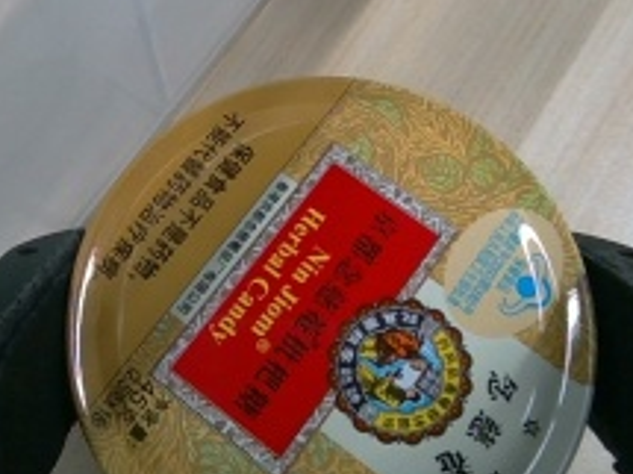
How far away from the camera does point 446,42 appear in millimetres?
140

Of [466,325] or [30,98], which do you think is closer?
[466,325]

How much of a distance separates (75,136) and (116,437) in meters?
0.073

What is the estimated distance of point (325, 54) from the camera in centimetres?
13.7

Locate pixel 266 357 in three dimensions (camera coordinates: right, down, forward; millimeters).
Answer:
(-6, 15, 77)

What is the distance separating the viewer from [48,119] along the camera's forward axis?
12.8 centimetres

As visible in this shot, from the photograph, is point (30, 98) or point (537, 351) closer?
point (537, 351)

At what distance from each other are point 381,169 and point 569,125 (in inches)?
2.83

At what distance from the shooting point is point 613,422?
0.288 feet

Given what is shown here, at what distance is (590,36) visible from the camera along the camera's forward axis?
144mm

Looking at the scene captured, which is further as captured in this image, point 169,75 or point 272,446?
point 169,75

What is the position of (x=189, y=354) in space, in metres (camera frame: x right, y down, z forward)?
(-0.015, 0.014, 0.077)

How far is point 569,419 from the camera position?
0.079 metres

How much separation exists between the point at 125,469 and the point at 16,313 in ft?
0.073

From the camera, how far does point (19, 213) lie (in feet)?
0.399

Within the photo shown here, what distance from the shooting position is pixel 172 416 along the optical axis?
0.248 ft

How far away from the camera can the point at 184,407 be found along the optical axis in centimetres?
7.6

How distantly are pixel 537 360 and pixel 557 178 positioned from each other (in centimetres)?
6.4

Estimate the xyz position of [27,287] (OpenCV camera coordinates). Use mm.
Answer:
(-35, 6, 75)
